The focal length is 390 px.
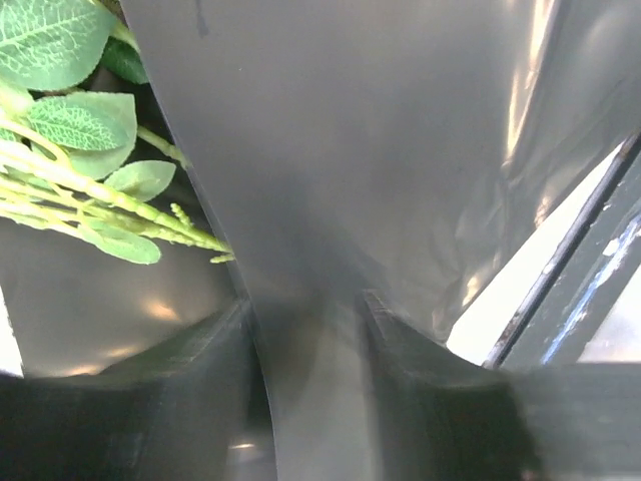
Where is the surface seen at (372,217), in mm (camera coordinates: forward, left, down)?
(255, -32, -18)

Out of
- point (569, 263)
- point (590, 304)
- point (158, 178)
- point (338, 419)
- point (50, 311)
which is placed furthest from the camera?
point (590, 304)

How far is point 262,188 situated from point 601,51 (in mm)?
295

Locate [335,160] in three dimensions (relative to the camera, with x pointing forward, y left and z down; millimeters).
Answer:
(230, -7, -49)

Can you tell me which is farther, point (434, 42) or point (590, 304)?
point (590, 304)

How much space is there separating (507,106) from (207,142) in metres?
0.214

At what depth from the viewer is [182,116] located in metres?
0.182

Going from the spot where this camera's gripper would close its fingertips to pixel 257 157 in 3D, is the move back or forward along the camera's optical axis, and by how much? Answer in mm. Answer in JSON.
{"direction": "forward", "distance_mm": 58}

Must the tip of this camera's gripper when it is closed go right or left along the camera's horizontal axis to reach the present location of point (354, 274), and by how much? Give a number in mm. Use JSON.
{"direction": "right", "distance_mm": 27}

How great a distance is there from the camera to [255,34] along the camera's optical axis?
0.188 metres

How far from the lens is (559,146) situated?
31.9 centimetres

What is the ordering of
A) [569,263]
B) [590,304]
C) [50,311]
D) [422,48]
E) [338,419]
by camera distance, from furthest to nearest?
1. [590,304]
2. [569,263]
3. [338,419]
4. [422,48]
5. [50,311]

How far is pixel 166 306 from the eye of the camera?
213 millimetres

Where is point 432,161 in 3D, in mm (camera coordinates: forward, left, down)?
(264, -73, -56)

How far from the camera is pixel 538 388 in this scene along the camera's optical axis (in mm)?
34

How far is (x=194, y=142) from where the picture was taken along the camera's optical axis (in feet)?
0.617

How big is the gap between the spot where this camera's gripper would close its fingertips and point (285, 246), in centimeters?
8.5

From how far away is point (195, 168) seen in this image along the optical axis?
0.631ft

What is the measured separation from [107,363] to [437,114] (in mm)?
245

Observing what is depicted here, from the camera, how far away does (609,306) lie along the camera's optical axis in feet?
1.458

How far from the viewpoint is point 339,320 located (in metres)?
0.274

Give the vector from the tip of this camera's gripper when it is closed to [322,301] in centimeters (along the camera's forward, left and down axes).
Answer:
(11.0, -0.6, 1.8)

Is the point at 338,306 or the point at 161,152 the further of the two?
the point at 338,306

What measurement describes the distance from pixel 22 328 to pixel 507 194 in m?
0.324

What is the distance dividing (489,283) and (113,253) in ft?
0.942

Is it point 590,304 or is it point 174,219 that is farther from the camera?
point 590,304

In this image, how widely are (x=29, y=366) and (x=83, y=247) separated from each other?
67 mm
